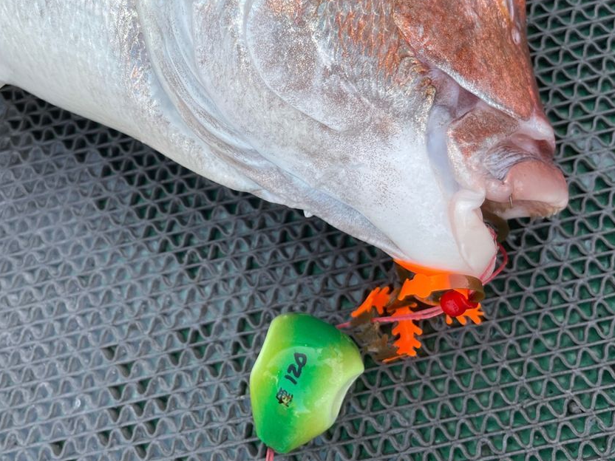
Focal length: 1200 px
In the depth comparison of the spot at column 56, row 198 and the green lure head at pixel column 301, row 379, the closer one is the green lure head at pixel column 301, row 379.
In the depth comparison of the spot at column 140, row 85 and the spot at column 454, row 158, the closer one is the spot at column 454, row 158.
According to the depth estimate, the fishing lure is 34 centimetres from the camera.
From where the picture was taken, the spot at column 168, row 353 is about 38 centimetres away.
